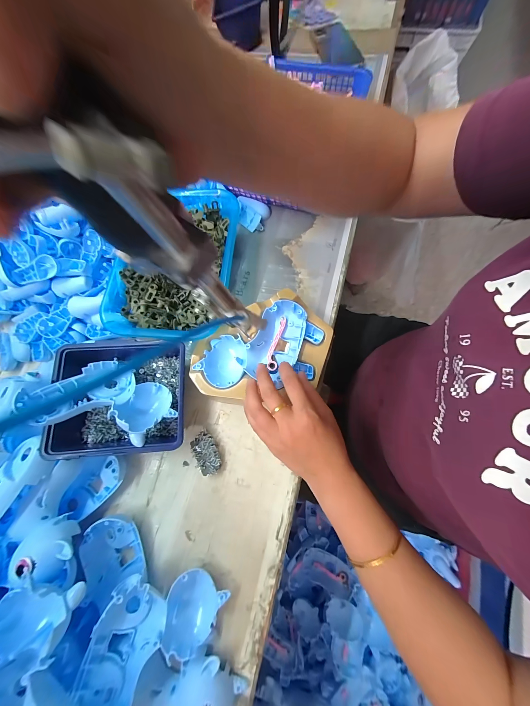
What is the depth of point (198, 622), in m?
0.26
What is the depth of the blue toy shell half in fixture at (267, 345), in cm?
32.7
